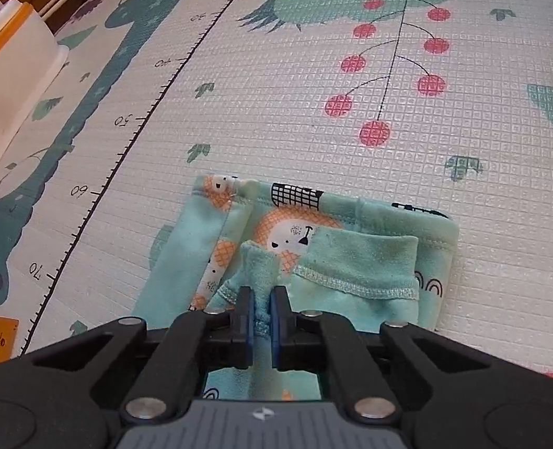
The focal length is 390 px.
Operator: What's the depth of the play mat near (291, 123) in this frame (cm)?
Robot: 31.7 cm.
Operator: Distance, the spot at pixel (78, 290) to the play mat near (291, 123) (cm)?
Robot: 24.3 cm.
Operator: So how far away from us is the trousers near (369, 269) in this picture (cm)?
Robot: 20.4 cm.
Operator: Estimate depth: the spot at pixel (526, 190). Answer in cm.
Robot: 21.1 cm.
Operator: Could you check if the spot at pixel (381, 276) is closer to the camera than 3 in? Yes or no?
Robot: No.
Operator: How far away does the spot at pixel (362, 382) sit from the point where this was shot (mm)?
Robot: 66 mm.
